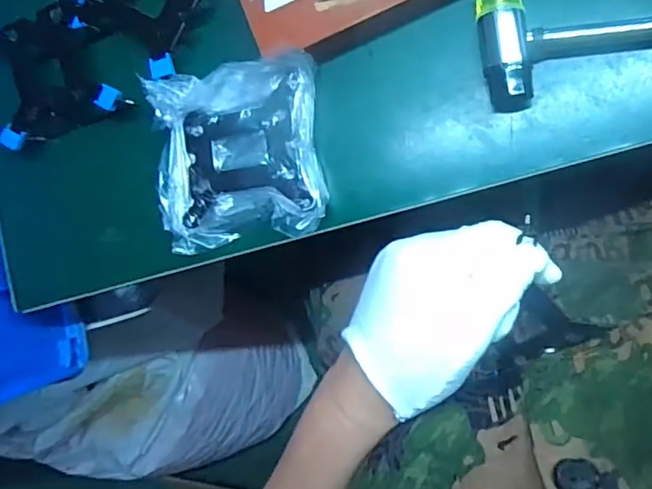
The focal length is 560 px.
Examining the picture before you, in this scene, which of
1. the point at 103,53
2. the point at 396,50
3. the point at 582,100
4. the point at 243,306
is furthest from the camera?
the point at 243,306

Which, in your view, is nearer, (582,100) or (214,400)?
(582,100)

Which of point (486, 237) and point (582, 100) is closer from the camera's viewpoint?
point (486, 237)

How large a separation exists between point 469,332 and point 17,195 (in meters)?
0.341

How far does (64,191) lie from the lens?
45.4 cm

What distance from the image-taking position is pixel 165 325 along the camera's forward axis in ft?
2.821

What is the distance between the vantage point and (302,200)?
1.177 feet

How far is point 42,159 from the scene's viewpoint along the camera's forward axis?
441mm

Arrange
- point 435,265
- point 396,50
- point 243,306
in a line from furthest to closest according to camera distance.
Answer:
point 243,306, point 396,50, point 435,265

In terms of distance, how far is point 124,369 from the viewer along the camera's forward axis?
33.30 inches

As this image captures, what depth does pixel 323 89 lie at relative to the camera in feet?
1.200

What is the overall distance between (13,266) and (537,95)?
38.6 centimetres

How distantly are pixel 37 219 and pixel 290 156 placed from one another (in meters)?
0.207

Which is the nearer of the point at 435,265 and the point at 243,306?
the point at 435,265

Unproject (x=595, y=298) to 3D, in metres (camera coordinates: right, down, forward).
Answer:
(0.173, 0.035, 0.345)

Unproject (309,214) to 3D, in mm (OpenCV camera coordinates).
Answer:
(-8, -20, 359)

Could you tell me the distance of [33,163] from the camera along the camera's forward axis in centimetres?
43.7

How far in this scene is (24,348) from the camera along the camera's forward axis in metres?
0.478

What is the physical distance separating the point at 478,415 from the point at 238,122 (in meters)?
0.228

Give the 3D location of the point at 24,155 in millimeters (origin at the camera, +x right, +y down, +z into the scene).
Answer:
(-208, -65, 433)

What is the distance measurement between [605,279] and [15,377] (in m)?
0.426

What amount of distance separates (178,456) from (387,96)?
782 millimetres

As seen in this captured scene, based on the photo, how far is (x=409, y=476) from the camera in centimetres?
26.1
